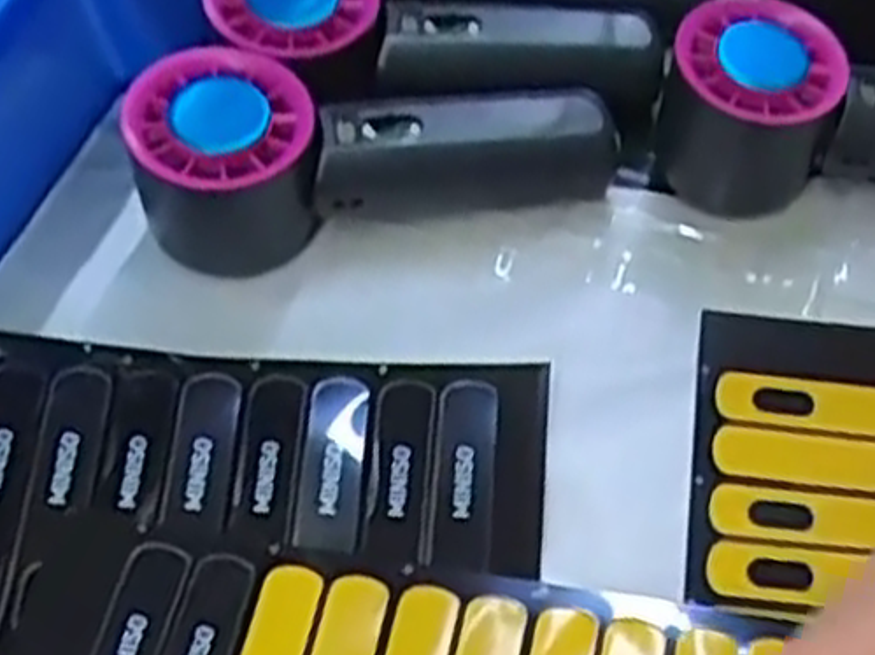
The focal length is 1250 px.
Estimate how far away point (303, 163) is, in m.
0.395
